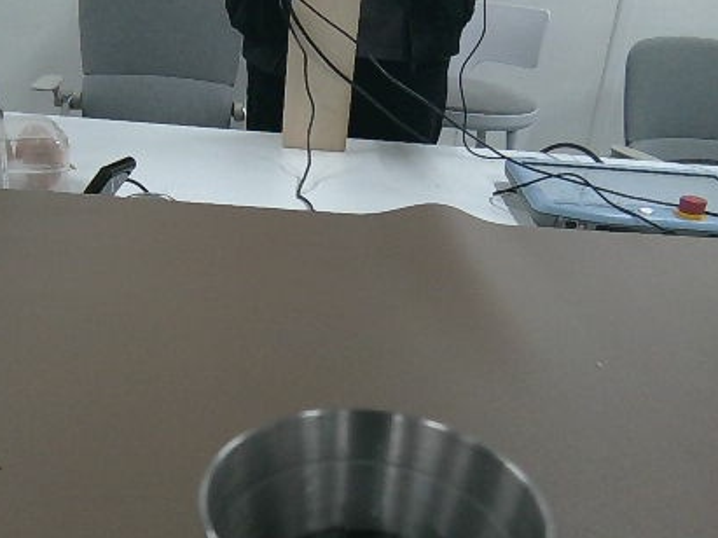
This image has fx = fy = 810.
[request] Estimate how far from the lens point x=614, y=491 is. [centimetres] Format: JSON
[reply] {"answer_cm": 31.6}
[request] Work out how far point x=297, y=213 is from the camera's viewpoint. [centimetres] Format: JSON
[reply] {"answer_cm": 58.2}
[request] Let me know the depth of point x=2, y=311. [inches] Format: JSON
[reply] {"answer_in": 15.6}
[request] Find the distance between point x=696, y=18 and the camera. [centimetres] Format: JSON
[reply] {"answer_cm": 248.5}
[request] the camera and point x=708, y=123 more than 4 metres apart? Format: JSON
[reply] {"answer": false}
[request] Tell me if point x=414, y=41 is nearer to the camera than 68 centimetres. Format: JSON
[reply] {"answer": false}
